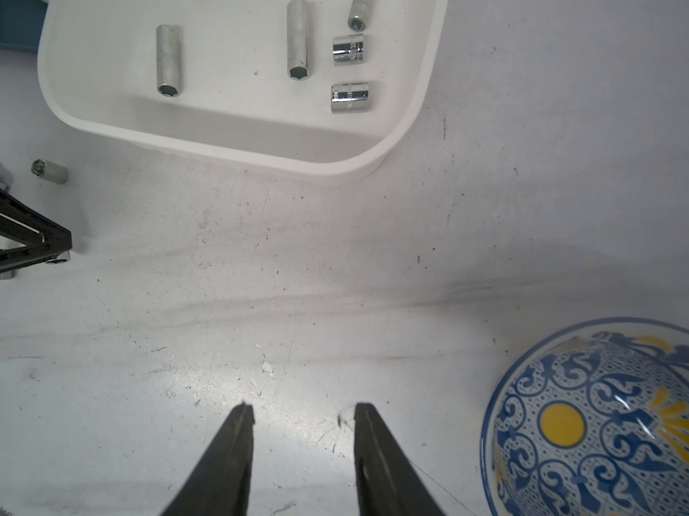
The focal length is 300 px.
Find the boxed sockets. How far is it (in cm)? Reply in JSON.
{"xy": [168, 59], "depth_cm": 23.8}
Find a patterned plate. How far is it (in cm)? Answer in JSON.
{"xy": [607, 422], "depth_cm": 16.6}
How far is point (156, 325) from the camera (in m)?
0.23
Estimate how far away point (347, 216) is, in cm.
21.3
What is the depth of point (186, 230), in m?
0.24
